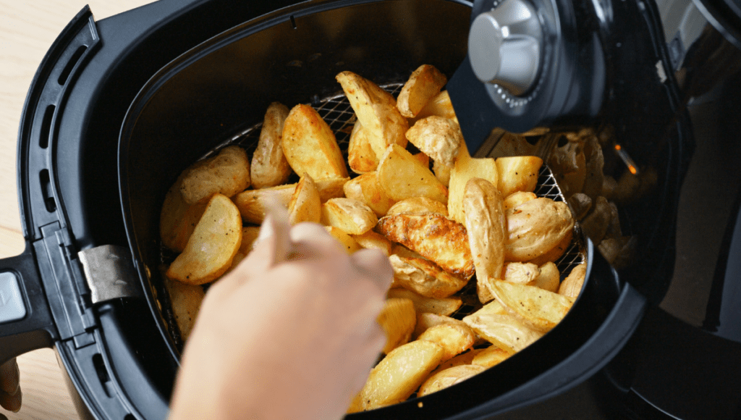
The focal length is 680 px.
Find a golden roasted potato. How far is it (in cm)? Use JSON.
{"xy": [485, 233], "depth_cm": 35.7}
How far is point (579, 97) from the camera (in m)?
0.28
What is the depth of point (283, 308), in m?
0.22
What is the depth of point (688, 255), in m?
0.28
